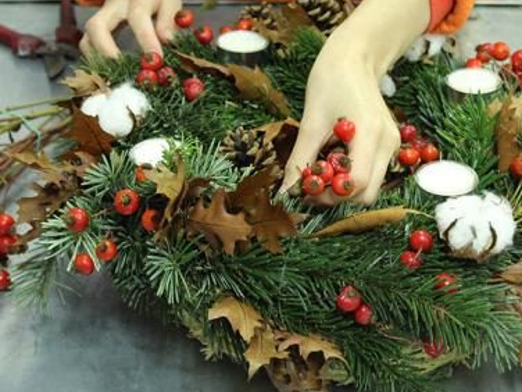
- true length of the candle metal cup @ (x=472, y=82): 4 cm
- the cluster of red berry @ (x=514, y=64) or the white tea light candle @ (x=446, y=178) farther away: the cluster of red berry
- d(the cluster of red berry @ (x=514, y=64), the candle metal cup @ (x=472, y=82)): 6 cm
